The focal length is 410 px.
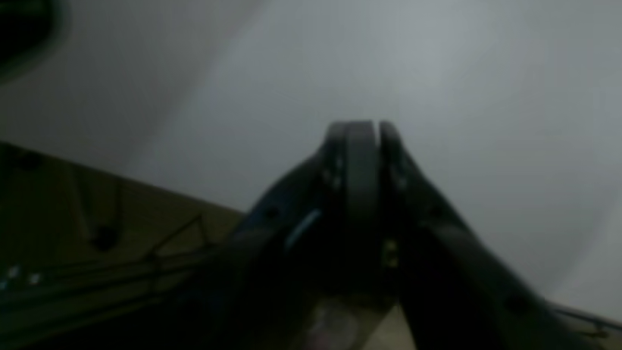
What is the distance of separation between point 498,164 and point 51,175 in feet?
4.86

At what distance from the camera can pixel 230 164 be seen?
0.28 metres

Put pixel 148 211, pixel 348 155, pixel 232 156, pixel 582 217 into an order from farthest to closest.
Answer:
1. pixel 148 211
2. pixel 232 156
3. pixel 582 217
4. pixel 348 155

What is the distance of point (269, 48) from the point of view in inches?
10.91

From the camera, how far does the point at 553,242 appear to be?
0.20 m

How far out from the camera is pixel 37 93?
350mm

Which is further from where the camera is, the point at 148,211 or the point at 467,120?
the point at 148,211

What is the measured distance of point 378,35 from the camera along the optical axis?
0.25m

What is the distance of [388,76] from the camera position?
9.71 inches

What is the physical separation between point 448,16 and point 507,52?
0.04 m

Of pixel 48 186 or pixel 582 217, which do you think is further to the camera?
pixel 48 186

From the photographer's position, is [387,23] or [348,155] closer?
[348,155]

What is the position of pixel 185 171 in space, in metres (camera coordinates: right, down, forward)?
(-0.084, -0.003, 0.292)

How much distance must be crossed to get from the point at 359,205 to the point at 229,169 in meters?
0.19

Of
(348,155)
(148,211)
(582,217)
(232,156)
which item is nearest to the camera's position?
(348,155)

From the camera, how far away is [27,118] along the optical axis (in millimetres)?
352

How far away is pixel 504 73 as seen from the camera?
0.22m

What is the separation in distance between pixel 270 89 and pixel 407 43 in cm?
9.3

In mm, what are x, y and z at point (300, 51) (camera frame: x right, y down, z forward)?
(-6, -80, 269)

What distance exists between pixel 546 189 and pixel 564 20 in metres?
0.09

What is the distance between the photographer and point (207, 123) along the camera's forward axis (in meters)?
0.29

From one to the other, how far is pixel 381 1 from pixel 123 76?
0.20m

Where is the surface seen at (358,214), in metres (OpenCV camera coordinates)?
(0.012, 0.009, 0.097)
